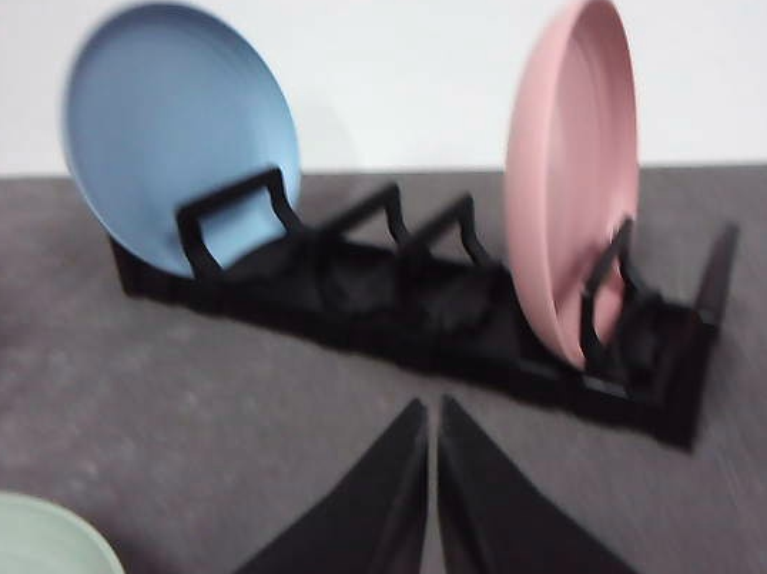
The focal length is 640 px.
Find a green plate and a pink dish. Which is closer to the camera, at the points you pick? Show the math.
Green plate: at (24, 551), depth ≈ 26.2 cm
Pink dish: at (576, 167), depth ≈ 39.0 cm
Comparison: 26.2 < 39.0
Closer to the camera: green plate
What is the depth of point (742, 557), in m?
0.266
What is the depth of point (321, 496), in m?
0.302
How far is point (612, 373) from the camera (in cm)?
33.8
